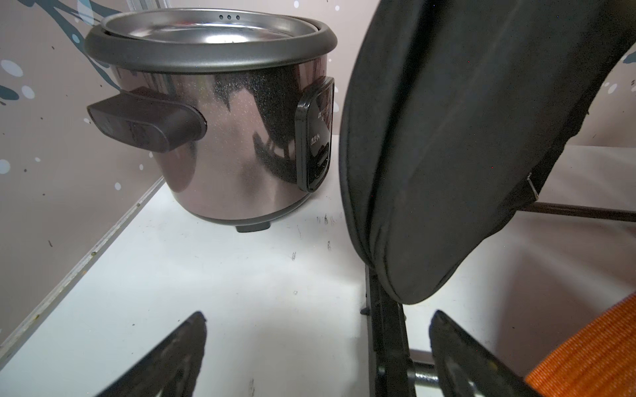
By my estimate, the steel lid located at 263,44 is 0.148 m from the camera.
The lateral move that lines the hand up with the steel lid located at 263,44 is 0.035 m left.
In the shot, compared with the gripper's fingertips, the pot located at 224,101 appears higher.
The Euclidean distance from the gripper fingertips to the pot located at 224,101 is 0.142 m.
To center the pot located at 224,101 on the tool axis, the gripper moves 0.064 m left and 0.072 m up.
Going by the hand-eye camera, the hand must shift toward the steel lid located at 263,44 up.
